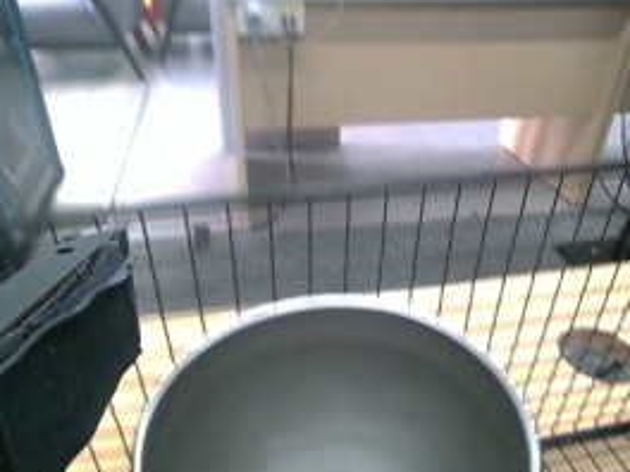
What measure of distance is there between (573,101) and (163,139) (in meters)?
1.579

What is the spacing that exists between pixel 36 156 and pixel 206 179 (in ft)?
1.784

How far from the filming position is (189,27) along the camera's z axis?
10.416 ft

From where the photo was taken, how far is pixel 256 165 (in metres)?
1.642

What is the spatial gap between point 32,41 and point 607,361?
10.005ft

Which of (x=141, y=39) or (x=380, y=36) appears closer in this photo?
(x=380, y=36)

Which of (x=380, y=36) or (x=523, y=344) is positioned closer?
(x=523, y=344)

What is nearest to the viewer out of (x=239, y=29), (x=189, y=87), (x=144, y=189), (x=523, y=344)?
(x=523, y=344)

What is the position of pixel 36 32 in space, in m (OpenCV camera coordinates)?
(-1.395, -1.025, 2.650)

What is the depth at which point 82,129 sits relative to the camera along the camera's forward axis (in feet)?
7.486

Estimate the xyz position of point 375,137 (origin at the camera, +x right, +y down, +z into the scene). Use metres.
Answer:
(0.274, -0.442, 2.318)

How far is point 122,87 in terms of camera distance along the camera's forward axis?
2.780 m

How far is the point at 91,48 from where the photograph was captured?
9.102 ft

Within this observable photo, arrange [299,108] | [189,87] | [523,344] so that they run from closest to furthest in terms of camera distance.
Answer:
1. [523,344]
2. [299,108]
3. [189,87]

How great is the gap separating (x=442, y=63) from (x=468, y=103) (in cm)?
16.6

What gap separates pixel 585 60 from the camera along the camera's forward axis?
1566 millimetres

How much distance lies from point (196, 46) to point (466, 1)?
2267mm

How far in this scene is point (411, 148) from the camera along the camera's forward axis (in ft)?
7.236

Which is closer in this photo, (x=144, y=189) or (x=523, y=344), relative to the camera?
(x=523, y=344)

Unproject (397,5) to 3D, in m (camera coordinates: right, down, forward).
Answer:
(0.218, -0.607, 1.361)

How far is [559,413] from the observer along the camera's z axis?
0.281 meters

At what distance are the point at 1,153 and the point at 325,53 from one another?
0.887 meters

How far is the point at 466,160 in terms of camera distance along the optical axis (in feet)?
6.946
